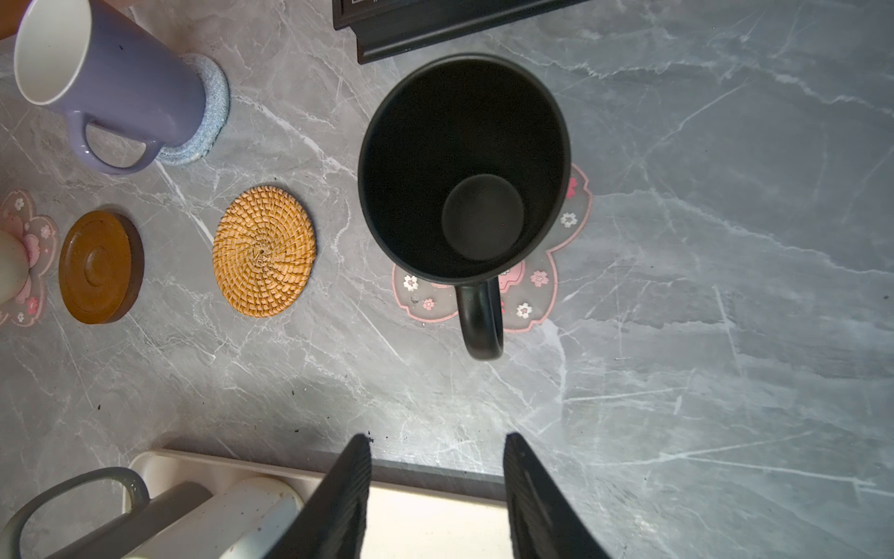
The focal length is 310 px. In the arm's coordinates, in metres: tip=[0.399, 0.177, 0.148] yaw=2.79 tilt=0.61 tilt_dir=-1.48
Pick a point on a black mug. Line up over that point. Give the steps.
Black mug: at (464, 169)
Going straight down, the gripper lands at: (486, 362)
Error right in the picture ≈ -0.010 m
Error up in the picture ≈ 0.124 m
Picture right, in the arm's axes = (cos(yaw), sin(yaw)) = (cos(2.79), sin(2.79)) = (-0.939, 0.344)
Picture up, in the arm's axes = (-sin(yaw), cos(yaw)) = (-0.344, -0.939)
Move = error right × picture right + error up × picture up = -0.010 × (-0.939, 0.344) + 0.124 × (-0.344, -0.939) = (-0.033, -0.120) m
New position = tip + move = (0.399, 0.177) + (-0.033, -0.120) = (0.366, 0.057) m
Length of the move = √((-0.033)² + (-0.120)²) = 0.124 m
Lined up to begin with (within 0.02 m)? 0.124 ≥ 0.02, so no
